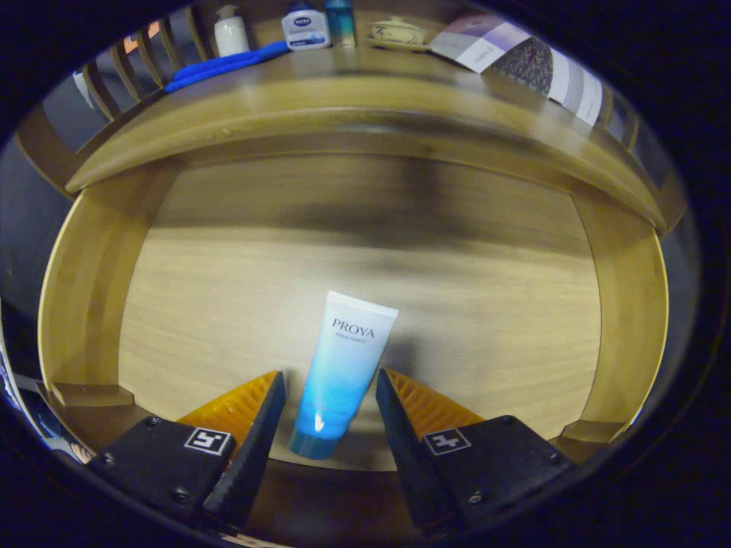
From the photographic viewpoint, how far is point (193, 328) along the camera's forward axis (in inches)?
6.73

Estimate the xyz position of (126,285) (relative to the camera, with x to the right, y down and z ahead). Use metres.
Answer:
(-0.253, 0.010, 0.175)

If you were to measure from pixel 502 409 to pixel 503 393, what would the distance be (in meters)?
0.018

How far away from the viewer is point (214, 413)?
8.1 centimetres

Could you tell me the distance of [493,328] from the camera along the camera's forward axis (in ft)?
0.579

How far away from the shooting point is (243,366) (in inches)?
6.44

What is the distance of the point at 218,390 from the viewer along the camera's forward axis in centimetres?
15.5

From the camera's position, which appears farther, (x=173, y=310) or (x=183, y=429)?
(x=173, y=310)

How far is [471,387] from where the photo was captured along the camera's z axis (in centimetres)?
16.2

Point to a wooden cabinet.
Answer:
(375, 122)

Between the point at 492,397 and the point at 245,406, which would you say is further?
the point at 492,397

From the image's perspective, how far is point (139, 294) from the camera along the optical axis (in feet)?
0.578

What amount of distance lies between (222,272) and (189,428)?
0.157m

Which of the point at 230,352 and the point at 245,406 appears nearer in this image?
the point at 245,406

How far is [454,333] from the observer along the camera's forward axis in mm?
175

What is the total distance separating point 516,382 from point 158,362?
0.321 metres

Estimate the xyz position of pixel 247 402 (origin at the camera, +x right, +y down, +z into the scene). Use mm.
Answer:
(-58, 74, 99)

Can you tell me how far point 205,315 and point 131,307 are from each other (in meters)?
0.108
